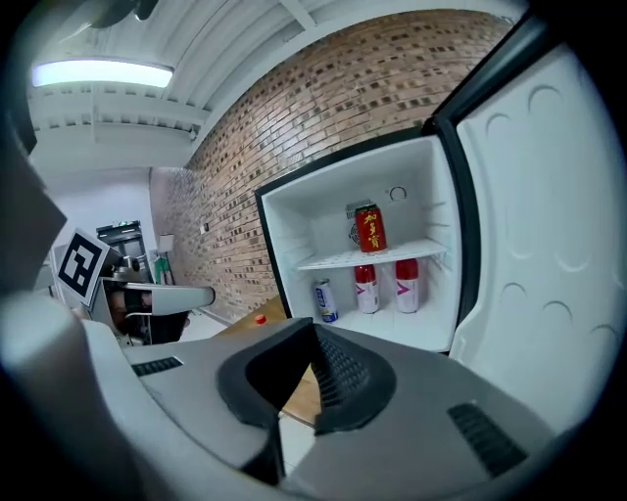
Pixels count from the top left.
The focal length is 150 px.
pixel of the red can:
(368, 228)
